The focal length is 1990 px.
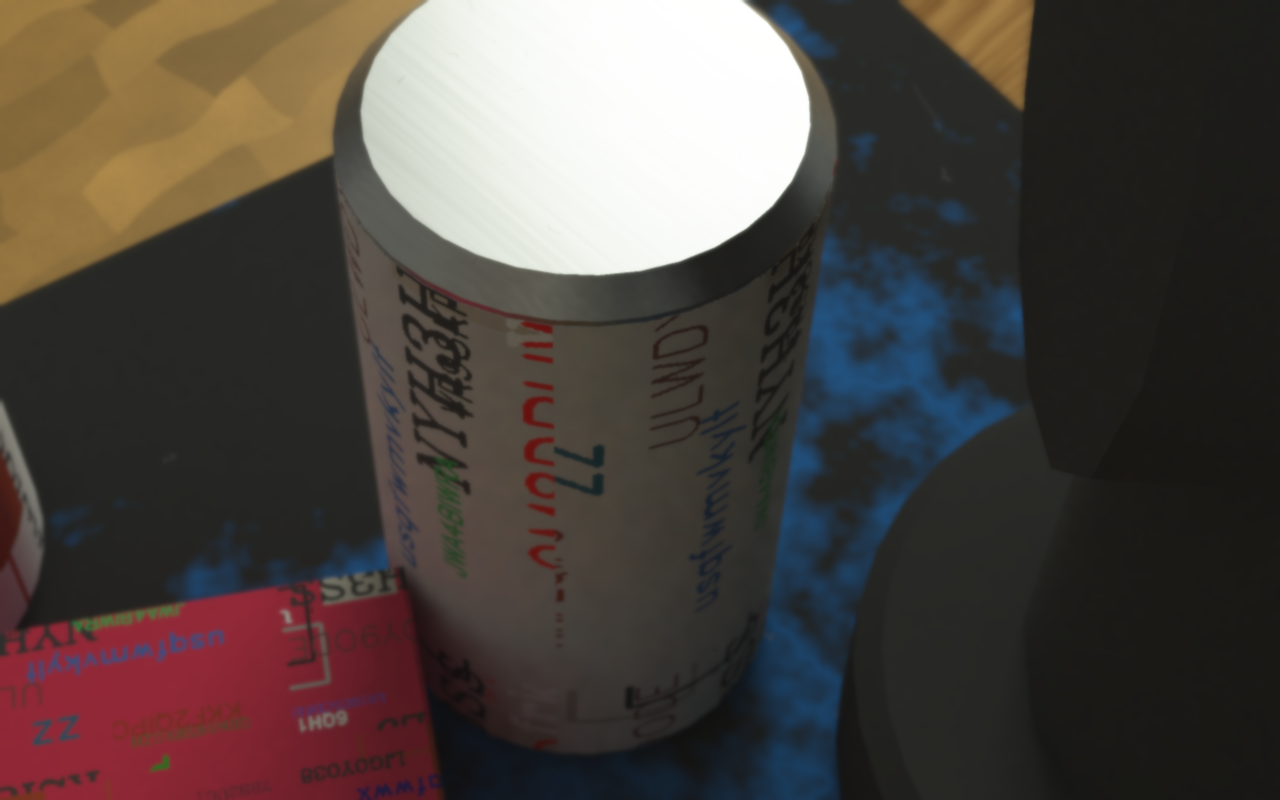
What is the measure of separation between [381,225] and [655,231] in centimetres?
3.4

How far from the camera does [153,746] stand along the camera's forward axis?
0.955 feet

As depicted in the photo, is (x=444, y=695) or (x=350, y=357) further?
(x=350, y=357)

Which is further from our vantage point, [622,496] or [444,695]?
[444,695]

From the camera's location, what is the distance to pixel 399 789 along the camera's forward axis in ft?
0.94

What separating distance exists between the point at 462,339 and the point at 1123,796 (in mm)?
119

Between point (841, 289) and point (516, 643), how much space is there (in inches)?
5.01

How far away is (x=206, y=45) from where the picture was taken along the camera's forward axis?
1.440ft

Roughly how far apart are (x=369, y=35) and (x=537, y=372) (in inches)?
8.38

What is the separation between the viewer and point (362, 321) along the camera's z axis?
0.27m

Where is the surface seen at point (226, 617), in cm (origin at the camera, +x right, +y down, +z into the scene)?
(-6.3, 3.3, 30.5)

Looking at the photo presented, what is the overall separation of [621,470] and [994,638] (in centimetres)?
7.9

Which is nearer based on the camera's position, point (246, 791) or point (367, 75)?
point (367, 75)

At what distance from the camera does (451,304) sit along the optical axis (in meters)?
0.24

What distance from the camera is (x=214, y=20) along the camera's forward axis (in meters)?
0.44

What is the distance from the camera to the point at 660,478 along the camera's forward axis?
10.66 inches

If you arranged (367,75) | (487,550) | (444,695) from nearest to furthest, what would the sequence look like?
1. (367,75)
2. (487,550)
3. (444,695)

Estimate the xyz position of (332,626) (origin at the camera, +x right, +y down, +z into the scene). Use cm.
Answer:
(-4.7, 3.5, 30.4)

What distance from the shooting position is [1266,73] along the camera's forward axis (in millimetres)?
162

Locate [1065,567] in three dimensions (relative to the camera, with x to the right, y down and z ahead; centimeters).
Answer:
(6.1, 2.4, 28.4)

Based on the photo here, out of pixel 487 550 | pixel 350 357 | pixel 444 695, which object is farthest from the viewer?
pixel 350 357

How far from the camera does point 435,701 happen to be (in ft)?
1.12

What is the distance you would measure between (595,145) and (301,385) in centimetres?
14.5
